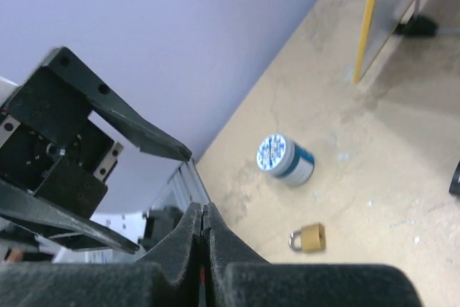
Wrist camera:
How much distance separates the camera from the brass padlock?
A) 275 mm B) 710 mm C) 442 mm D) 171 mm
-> C) 442 mm
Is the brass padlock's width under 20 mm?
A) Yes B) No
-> B) No
